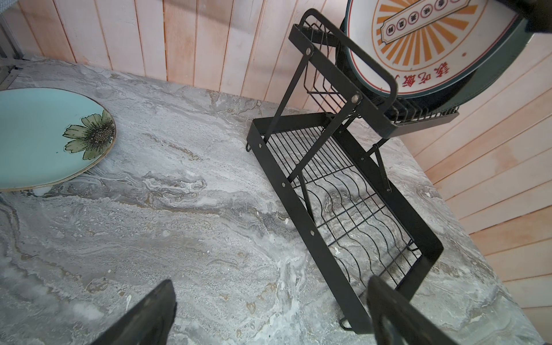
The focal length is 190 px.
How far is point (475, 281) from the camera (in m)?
0.49
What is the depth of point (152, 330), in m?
0.08
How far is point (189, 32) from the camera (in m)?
0.45
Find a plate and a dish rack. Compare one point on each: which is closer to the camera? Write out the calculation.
Plate: at (58, 131), depth ≈ 32.4 cm
Dish rack: at (365, 234), depth ≈ 44.8 cm
Compare the depths: 32.4 < 44.8
Answer: plate
